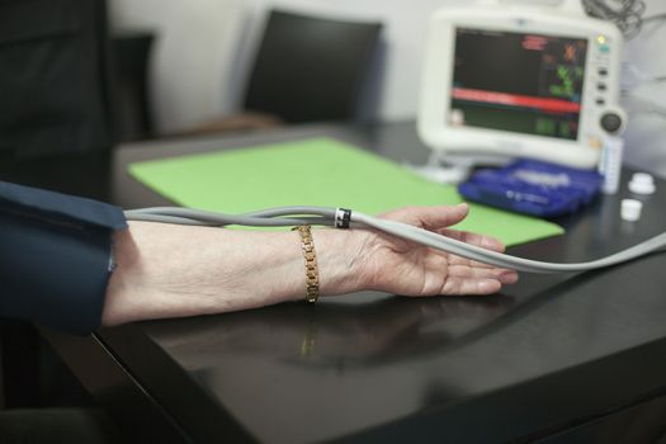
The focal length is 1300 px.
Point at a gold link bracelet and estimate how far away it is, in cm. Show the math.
Pixel: (310, 263)
Edges: (305, 225), (313, 302)
Apparent span = √((313 − 305)² + (302 − 225)²) = 77 px
Physical span ≈ 7.7 cm
Depth = focal length × physical span / apparent span = 1300 × 7.7 / 77 = 130.0 cm
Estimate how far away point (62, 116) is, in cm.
186.8
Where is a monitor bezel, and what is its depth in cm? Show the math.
Pixel: (497, 137)
Edges: (424, 84), (617, 89)
Apparent span = √((617 − 424)² + (89 − 84)²) = 193 px
Physical span ≈ 24.5 cm
Depth = focal length × physical span / apparent span = 1300 × 24.5 / 193 = 165.0 cm
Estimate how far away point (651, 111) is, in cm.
167.5
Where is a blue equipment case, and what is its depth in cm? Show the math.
Pixel: (533, 188)
Edges: (458, 187), (599, 188)
Apparent span = √((599 − 458)² + (188 − 187)²) = 141 px
Physical span ≈ 16.9 cm
Depth = focal length × physical span / apparent span = 1300 × 16.9 / 141 = 155.8 cm
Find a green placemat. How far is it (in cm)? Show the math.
Pixel: (316, 184)
Edges: (130, 165), (560, 230)
Apparent span = √((560 − 130)² + (230 − 165)²) = 435 px
Physical span ≈ 54.2 cm
Depth = focal length × physical span / apparent span = 1300 × 54.2 / 435 = 162.0 cm
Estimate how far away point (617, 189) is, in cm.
163.0
